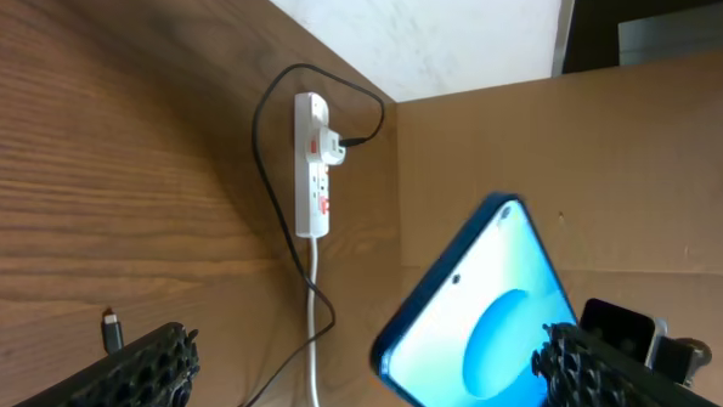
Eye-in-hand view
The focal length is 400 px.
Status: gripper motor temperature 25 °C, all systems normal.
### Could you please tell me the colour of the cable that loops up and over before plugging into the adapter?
The looping cable is black.

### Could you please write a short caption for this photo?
A robot gripper's view of a wooden surface with a phone, some cables and a power strip.

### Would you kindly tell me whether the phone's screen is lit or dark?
The phone's screen is lit.

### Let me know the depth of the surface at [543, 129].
0.833 m

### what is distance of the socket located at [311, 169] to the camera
0.552 m

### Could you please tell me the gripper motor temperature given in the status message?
The gripper motor temperature is 25 °C.

